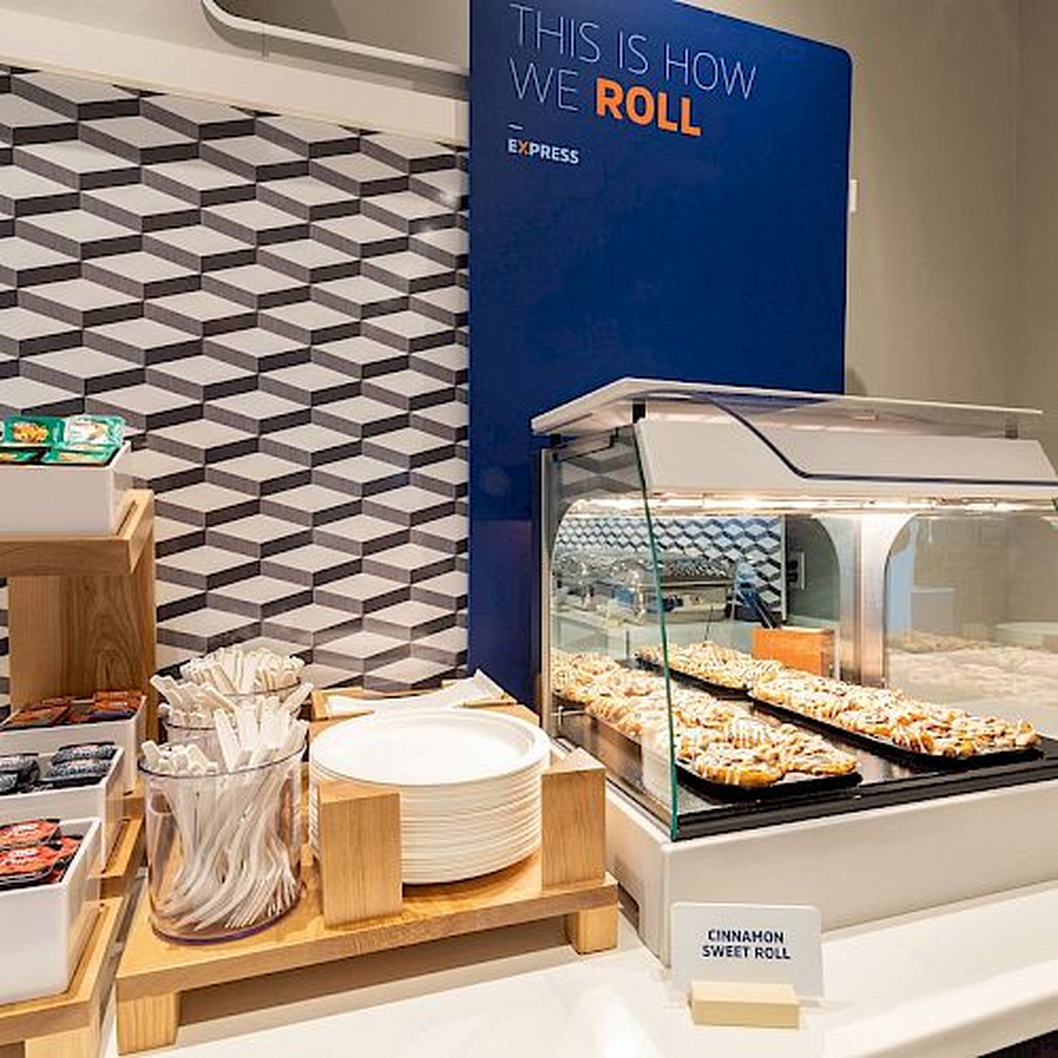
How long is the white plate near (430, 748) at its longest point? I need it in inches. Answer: 8.9
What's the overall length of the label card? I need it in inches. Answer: 4.7
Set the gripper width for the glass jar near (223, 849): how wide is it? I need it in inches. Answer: 5.2
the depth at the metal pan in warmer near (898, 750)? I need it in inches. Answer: 42.3
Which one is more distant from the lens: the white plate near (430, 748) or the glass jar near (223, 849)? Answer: white plate
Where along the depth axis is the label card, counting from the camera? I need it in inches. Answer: 33.3
